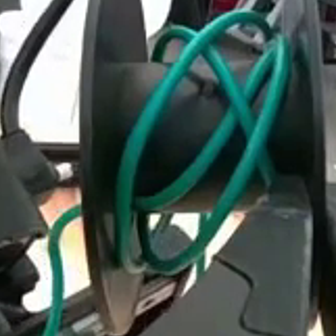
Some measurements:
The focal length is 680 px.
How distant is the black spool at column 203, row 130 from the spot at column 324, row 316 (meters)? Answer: 0.037 meters
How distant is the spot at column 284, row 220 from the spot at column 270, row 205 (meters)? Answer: 0.006 meters
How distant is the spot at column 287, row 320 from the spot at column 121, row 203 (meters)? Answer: 0.056 meters
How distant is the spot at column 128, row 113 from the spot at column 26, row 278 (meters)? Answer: 0.142 meters
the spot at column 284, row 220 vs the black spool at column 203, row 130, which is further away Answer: the black spool at column 203, row 130
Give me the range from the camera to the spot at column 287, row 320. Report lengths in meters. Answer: 0.063 meters
